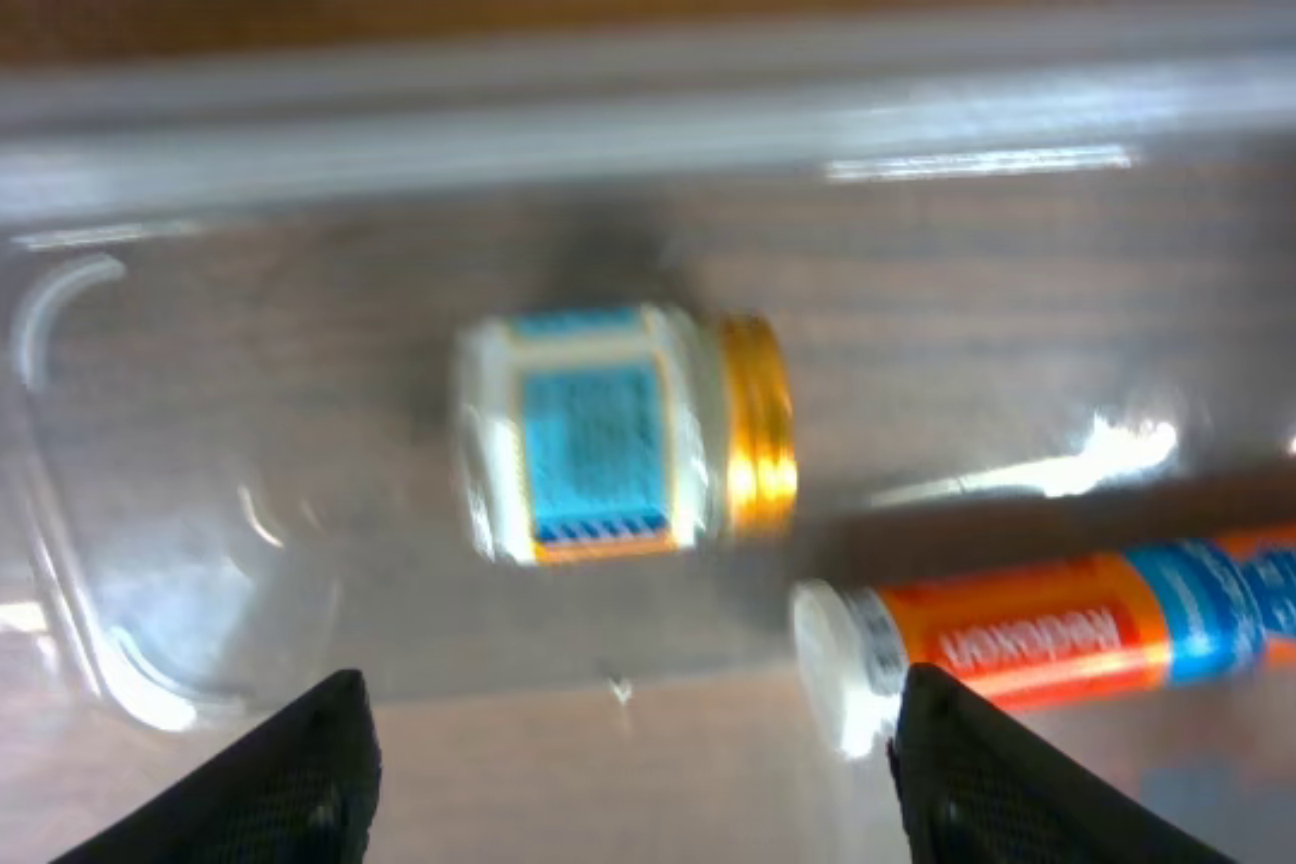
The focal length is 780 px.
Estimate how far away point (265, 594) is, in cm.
16.9
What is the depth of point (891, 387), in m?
0.165
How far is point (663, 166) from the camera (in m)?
0.148
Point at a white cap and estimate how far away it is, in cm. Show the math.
Pixel: (858, 711)
Edges: (795, 592), (875, 742)
Span in pixels = sqrt((875 - 795)**2 + (742 - 592)**2) = 170 px
True span ~ 3.5 cm
Distance from the camera = focal length * true span / span in pixels = 780 * 3.5 / 170 = 16.1 cm
